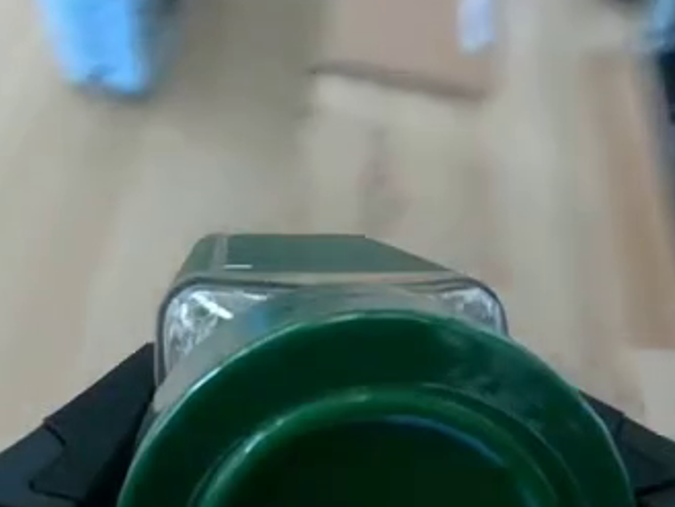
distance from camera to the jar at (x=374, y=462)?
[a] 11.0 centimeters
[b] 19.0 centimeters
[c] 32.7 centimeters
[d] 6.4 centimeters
d
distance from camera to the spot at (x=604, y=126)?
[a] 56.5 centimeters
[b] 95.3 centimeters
a
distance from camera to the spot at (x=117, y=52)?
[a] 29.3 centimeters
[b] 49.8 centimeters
a
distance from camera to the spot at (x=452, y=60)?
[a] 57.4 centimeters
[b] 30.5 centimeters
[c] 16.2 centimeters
a
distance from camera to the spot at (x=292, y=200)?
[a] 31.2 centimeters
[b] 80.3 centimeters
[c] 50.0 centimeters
a
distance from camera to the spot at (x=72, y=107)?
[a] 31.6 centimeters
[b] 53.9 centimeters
a
